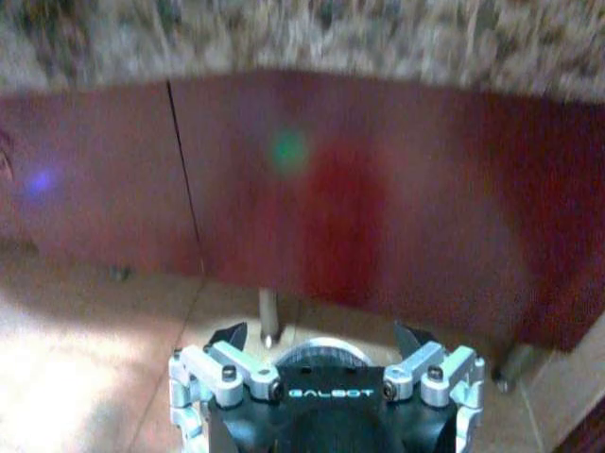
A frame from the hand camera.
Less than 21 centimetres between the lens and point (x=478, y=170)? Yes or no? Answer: No
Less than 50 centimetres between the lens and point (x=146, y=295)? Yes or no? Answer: No
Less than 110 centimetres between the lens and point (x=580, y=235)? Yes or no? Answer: Yes
